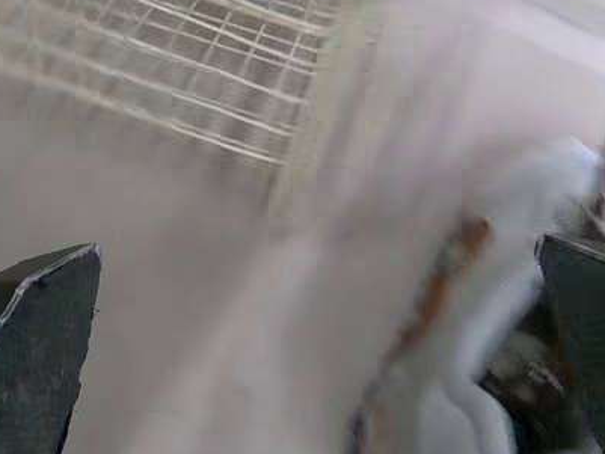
[request] Is the spot at 408,154 nearer the camera than the spot at 451,27 is? Return a boolean.
[reply] True
[request] Tell me how far into the scene the spot at 365,100 sits, measured from the camera. (Unit: millimeters)
[reply] 232 millimetres.
[request] In terms of distance to the camera, which is greater: the spot at 353,205 or the spot at 530,128?
[reply] The spot at 530,128.
[request] need distance the spot at 365,100 to the spot at 391,441
(Unit: millimeters)
[reply] 127 millimetres.
[request] The spot at 175,89 or the spot at 391,441, which one's closer?
[reply] The spot at 391,441.
